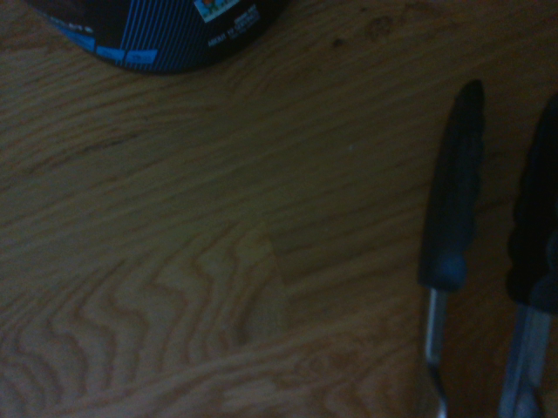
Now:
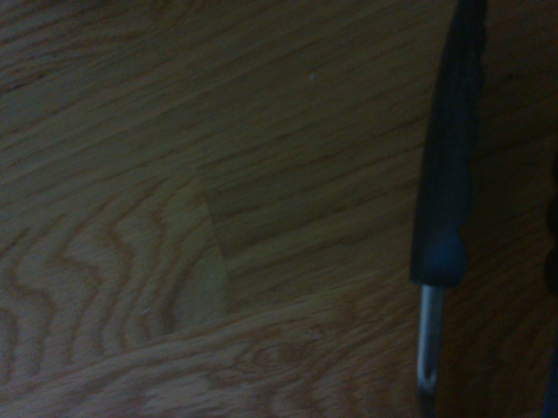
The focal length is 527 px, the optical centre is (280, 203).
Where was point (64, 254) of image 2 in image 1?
[155, 281]
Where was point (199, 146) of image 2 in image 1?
[265, 197]
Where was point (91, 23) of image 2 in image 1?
[176, 96]
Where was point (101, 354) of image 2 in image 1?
[186, 361]
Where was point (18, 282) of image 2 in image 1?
[116, 303]
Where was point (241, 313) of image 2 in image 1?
[300, 330]
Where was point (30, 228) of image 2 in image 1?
[126, 260]
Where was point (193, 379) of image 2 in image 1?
[262, 381]
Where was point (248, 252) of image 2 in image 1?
[305, 281]
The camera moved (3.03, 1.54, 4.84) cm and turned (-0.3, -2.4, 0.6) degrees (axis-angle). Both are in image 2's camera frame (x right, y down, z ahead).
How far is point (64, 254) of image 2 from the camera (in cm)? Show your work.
In image 1: (155, 281)
Lens distortion: small
Corrected for the turn = (155, 281) rotated by (0.3, 2.4, -0.6) degrees = (179, 279)
Parallax in x = 179 - 64 = 115 px
Pixels from centre = 179 - 280 = -101 px
Depth = (focal length × move right - pixels from centre × move ahead) / parallax = (527 × 3.03 - (-101) × 4.84) / 115 = (1596.81 - (-488.84)) / 115 = 2085.65 / 115 = 18.1 cm
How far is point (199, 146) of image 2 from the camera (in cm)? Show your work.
In image 1: (265, 197)
Lens distortion: small
Corrected for the turn = (265, 197) rotated by (0.3, 2.4, -0.6) degrees = (287, 194)
Parallax in x = 287 - 199 = 88 px
Pixels from centre = 287 - 280 = 7 px
Depth = (focal length × move right - pixels from centre × move ahead) / parallax = (527 × 3.03 - 7 × 4.84) / 88 = (1596.81 - 33.88) / 88 = 1562.93 / 88 = 17.8 cm
